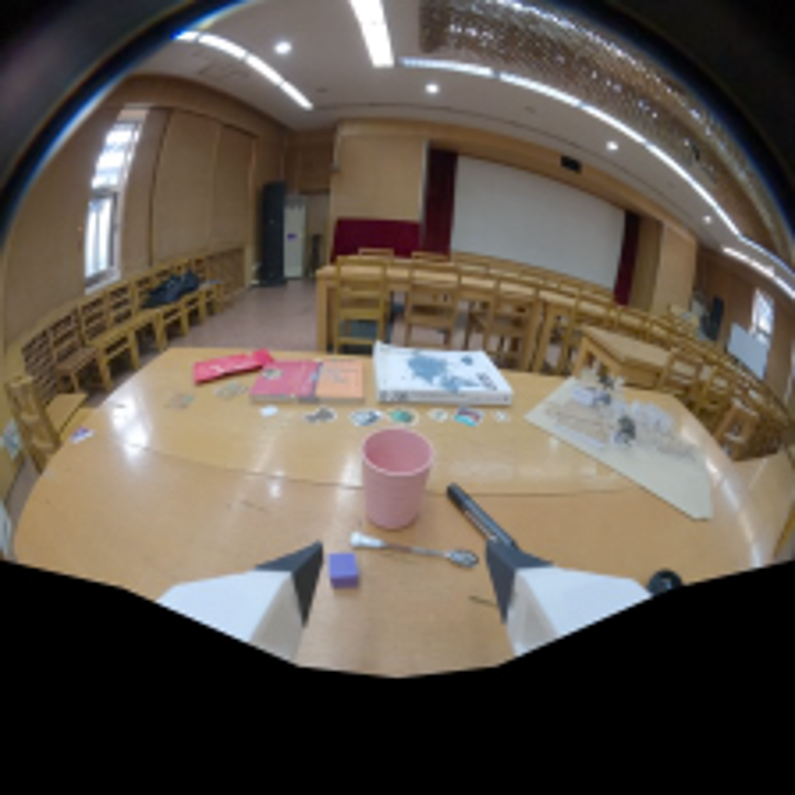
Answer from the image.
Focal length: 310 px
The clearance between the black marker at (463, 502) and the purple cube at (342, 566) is 15.5 cm.
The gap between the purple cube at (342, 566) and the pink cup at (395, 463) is 6.1 cm.
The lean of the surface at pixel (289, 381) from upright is 89°.
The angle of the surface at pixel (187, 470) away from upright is 90°.
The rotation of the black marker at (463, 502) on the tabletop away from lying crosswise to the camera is 55°.
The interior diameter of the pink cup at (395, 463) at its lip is 7.5 cm.
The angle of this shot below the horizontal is 30°.
